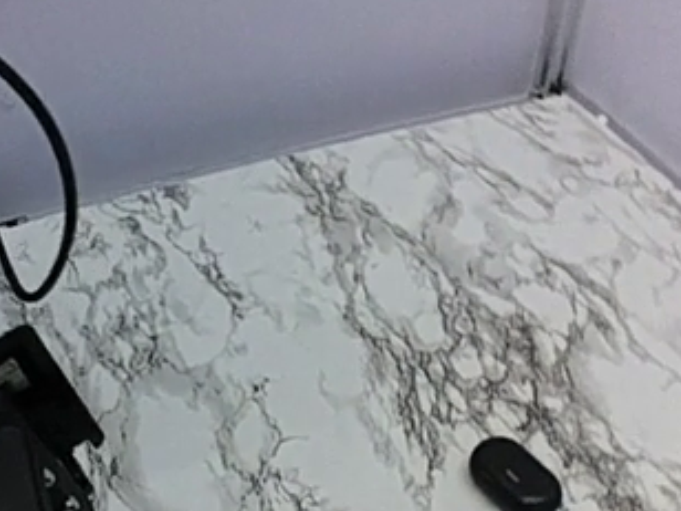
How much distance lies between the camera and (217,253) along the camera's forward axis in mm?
623

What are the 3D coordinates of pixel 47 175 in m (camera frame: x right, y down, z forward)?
(-0.279, -0.079, 0.693)

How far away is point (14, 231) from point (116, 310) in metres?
0.148

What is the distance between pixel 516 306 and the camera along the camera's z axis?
0.596 metres

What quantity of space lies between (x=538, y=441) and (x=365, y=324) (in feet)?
0.513

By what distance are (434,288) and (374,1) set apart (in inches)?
12.52

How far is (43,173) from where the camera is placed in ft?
2.259

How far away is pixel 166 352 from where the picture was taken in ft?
1.768

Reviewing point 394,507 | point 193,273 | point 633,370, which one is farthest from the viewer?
point 193,273

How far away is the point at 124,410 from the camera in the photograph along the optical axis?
0.498 meters

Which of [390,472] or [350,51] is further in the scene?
[350,51]

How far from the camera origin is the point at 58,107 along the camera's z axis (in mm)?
654

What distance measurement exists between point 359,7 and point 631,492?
0.516 metres

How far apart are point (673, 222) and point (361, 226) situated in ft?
1.013

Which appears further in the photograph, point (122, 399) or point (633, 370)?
point (633, 370)

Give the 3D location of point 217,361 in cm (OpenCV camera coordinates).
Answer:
(-8.7, 7.6, 53.6)

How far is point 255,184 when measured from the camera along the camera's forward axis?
2.278 feet

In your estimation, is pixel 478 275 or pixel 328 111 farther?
pixel 328 111

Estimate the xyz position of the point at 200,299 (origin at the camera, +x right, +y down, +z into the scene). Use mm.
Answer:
(-108, 34, 580)

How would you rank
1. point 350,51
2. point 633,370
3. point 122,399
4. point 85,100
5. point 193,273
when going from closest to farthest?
point 122,399 < point 633,370 < point 193,273 < point 85,100 < point 350,51

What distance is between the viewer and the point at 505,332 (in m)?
0.576

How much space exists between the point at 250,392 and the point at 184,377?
0.049m

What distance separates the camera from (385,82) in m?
0.820
